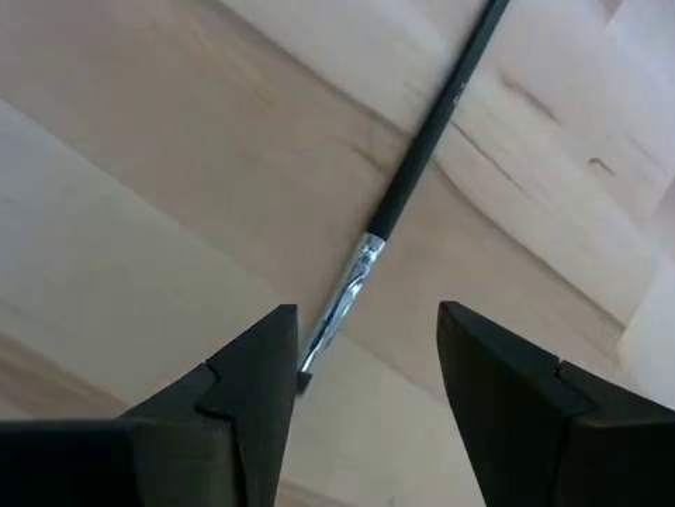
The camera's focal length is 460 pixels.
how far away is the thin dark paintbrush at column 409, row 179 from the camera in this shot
Maybe 13 cm.
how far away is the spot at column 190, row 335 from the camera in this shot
Maybe 12 cm.
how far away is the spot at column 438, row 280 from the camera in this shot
Maybe 14 cm.
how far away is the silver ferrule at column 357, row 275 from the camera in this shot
Maybe 13 cm.
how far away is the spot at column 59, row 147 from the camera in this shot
Maybe 11 cm.
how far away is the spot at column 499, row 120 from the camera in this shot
Maybe 14 cm.
